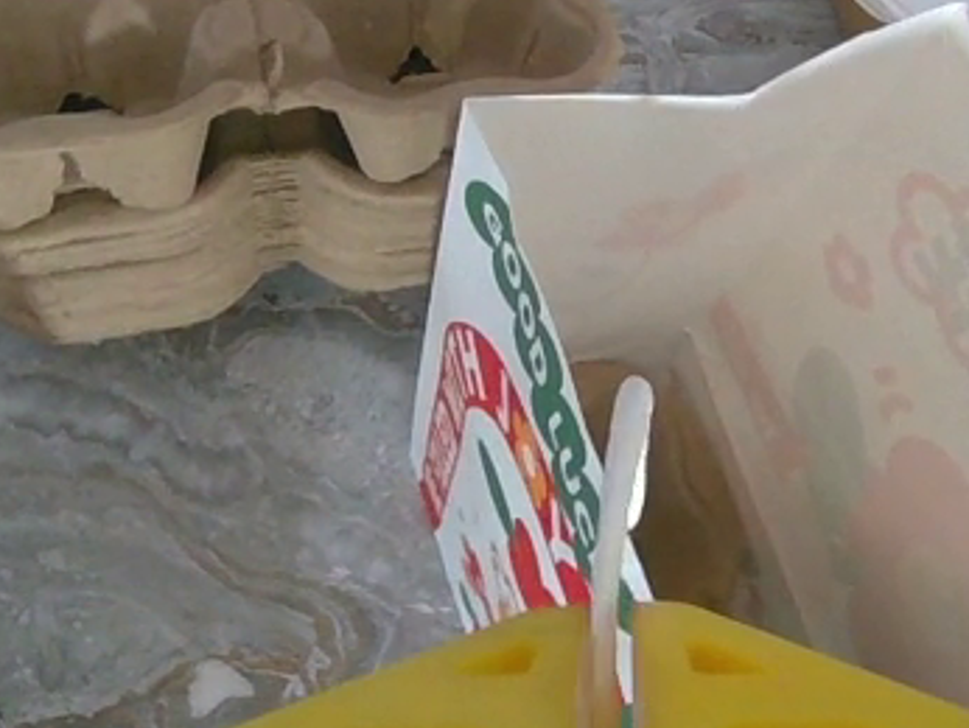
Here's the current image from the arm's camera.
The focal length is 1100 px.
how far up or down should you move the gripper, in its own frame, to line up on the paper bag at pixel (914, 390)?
0.082 m down.

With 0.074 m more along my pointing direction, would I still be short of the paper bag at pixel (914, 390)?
Yes.

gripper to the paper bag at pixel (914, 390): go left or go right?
right

